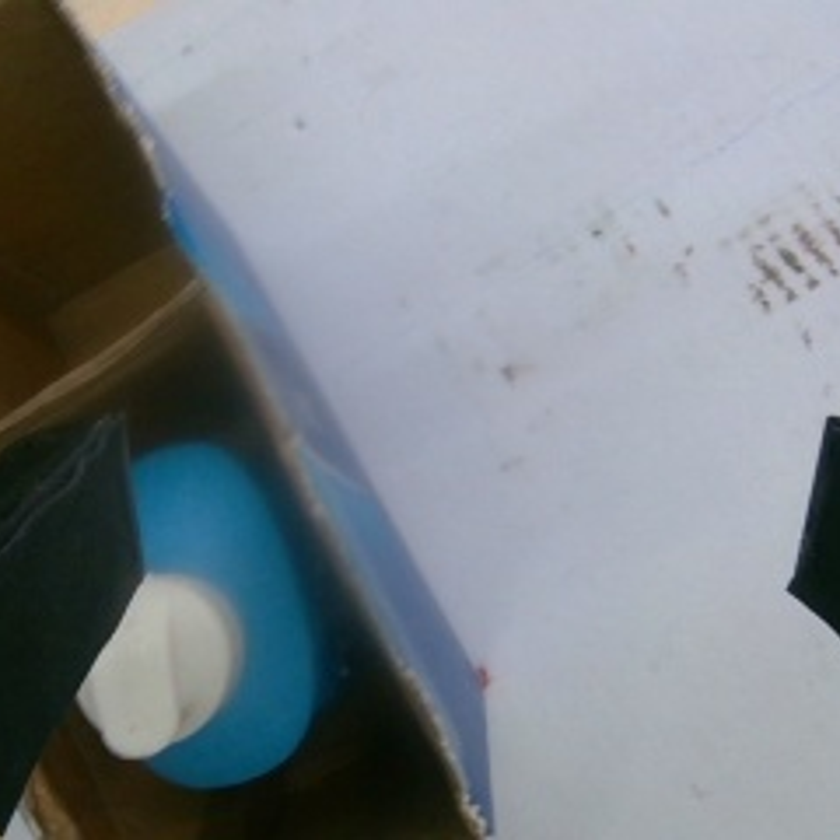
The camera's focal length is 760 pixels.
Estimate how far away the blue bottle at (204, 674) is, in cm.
17.6
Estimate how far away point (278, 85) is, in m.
0.365
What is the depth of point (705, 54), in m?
0.351
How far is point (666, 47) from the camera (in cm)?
35.2
